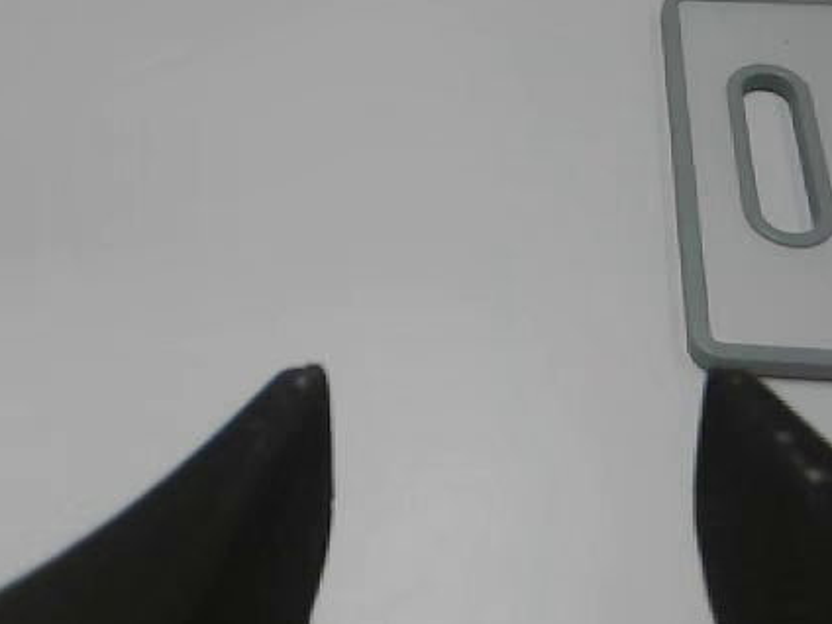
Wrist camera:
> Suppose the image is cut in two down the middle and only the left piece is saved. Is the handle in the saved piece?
No
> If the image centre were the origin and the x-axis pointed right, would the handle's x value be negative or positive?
Positive
